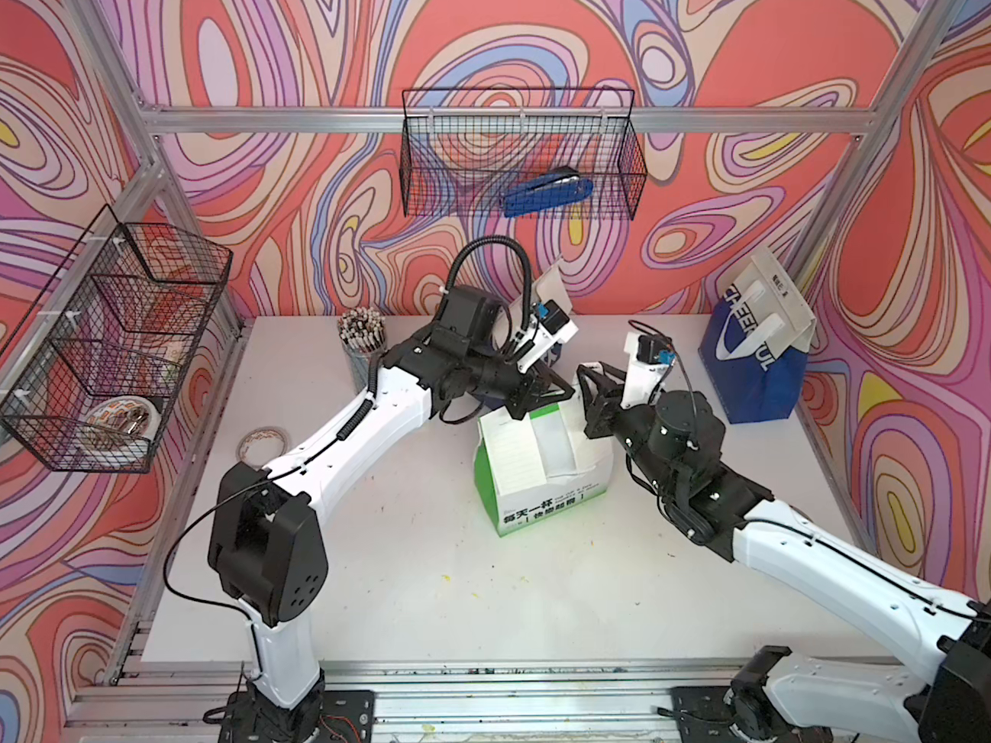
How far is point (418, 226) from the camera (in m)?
1.093
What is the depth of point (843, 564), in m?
0.491
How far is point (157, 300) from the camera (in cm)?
99.2
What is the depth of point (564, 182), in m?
0.900
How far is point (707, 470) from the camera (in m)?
0.612
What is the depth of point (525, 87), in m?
0.904
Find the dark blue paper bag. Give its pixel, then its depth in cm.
(755, 344), 94.4 cm
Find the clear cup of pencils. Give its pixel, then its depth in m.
(361, 331), 0.956 m
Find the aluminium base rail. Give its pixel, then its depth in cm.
(445, 734), 74.3 cm
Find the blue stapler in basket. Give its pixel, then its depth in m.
(565, 185), 0.904 m
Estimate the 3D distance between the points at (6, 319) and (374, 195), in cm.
59.1
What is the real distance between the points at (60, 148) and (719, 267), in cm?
114.7
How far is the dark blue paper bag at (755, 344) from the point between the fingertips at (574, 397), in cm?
38.9
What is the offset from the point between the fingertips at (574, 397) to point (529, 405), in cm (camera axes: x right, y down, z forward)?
-6.5, 0.8, -3.8
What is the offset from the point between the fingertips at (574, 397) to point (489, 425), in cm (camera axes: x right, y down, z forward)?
-11.6, 3.7, -1.3
